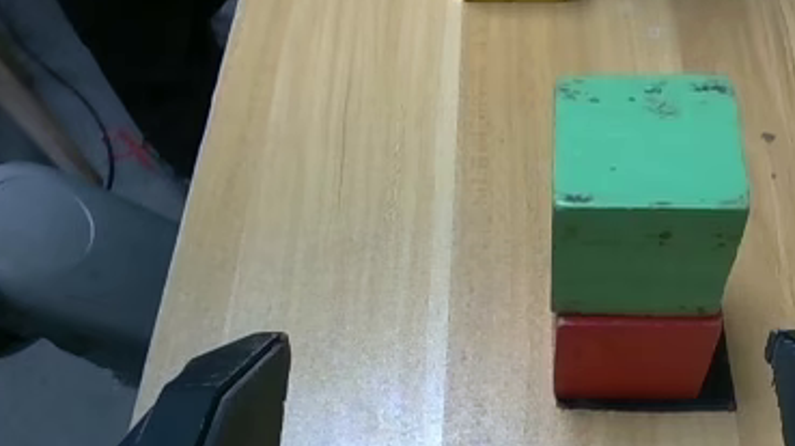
(1) Seen from the camera, which is farther off, the red block at [608, 356] or the green block at [651, 184]?
Solution: The red block.
(2) The green block at [651, 184] — how wide is it in reality?
Solution: 39 millimeters.
